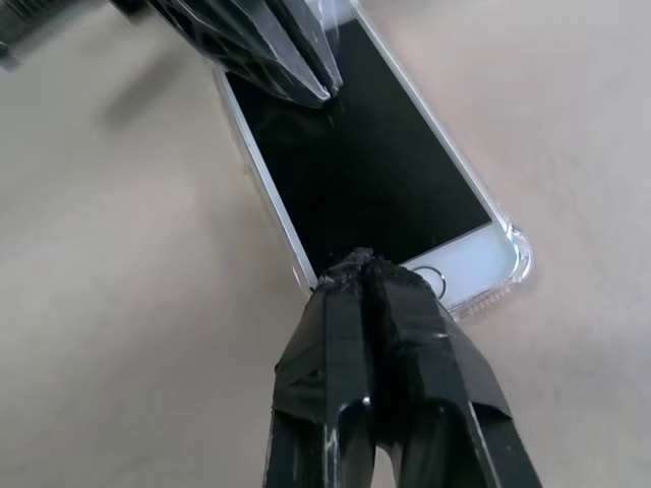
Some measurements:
| camera depth of the spot at (567, 377) (inches) | 4.0 |
| the spot at (89, 251) / the spot at (626, 67) distance (inches) | 7.3 |
| lens-to-spot at (89, 251) distance (inches) | 5.1 |
| the spot at (115, 322) distance to camera (inches) | 4.8 |
| the spot at (73, 351) depth (from camera) (inches) | 4.8 |
